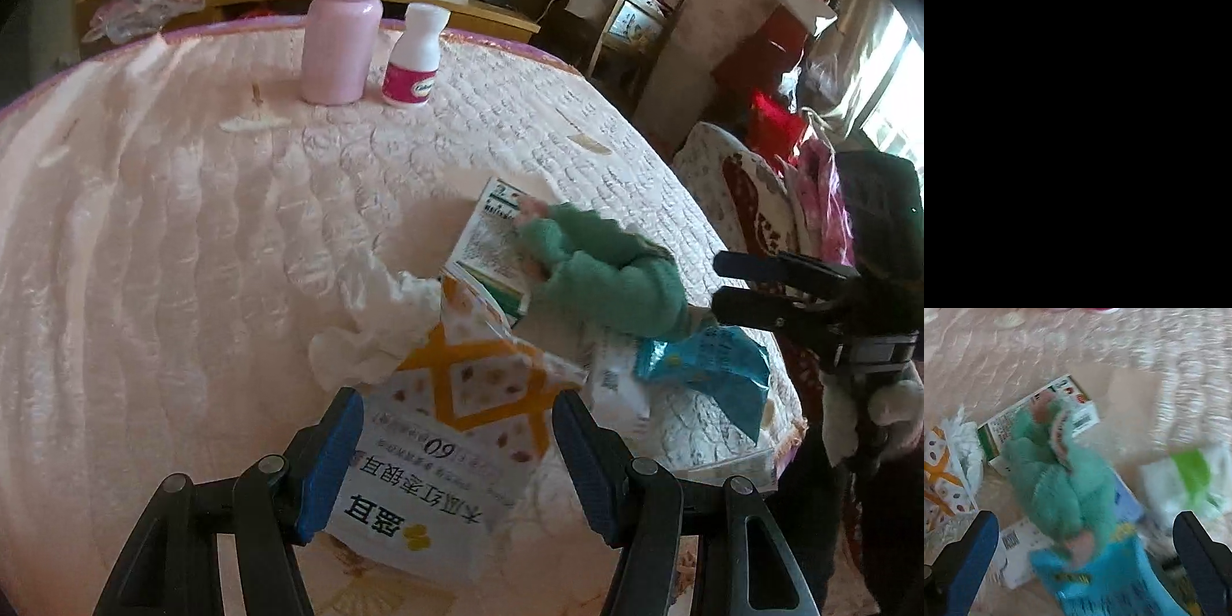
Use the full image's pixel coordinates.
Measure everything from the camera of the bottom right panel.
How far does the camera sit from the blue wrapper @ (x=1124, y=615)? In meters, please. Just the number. 0.136
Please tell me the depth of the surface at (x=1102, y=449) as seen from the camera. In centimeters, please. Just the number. 24.0
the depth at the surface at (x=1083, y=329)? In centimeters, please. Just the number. 33.1
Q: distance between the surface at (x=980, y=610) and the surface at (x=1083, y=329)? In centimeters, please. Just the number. 33.4
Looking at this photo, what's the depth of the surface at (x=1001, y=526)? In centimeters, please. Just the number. 22.6
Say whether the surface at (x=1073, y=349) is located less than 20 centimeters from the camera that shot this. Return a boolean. False
